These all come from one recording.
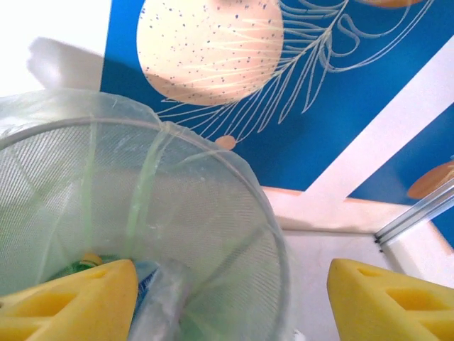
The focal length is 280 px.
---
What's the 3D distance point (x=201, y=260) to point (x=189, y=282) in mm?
53 mm
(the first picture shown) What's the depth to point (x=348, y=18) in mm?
326 mm
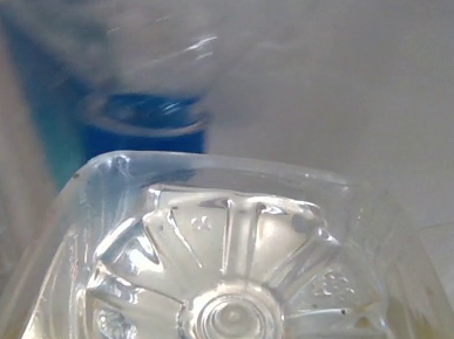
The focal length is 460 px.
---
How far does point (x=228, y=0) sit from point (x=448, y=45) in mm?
58 mm
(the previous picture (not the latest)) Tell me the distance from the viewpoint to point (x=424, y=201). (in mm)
730 mm
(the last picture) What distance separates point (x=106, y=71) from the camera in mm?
153 mm
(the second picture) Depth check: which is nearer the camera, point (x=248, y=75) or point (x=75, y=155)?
Point (x=248, y=75)
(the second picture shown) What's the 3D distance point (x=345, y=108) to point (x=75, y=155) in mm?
100 mm
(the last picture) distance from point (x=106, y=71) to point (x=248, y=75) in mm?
50 mm
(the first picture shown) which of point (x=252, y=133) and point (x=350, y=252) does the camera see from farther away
Point (x=350, y=252)
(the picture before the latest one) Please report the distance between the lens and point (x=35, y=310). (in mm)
68 mm
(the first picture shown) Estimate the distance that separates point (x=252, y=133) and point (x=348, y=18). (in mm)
196 mm
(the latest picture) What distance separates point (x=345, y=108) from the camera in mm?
129 mm
